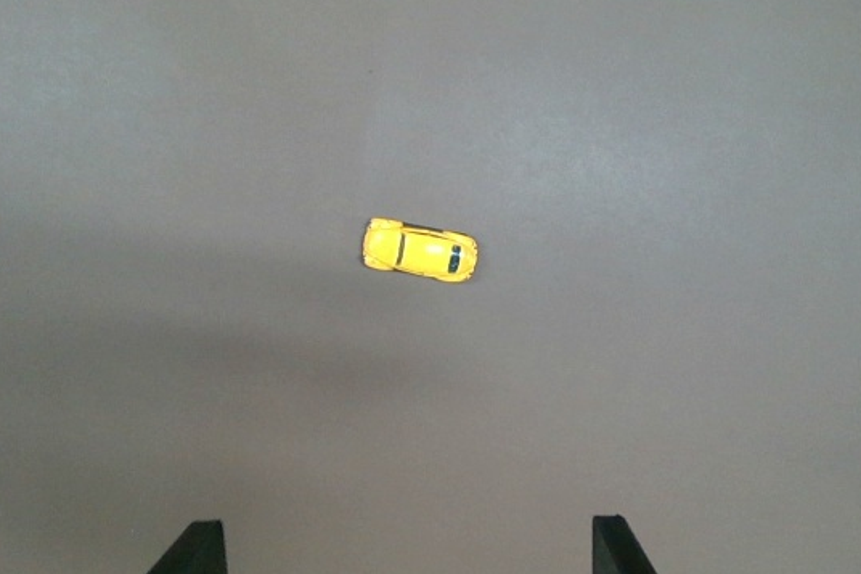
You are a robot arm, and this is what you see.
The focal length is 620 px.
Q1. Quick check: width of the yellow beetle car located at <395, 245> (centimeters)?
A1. 4.5 cm wide.

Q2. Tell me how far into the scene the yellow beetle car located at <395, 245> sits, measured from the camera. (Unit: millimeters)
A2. That's 575 mm.

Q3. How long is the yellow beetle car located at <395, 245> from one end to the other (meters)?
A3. I'd guess 0.106 m.

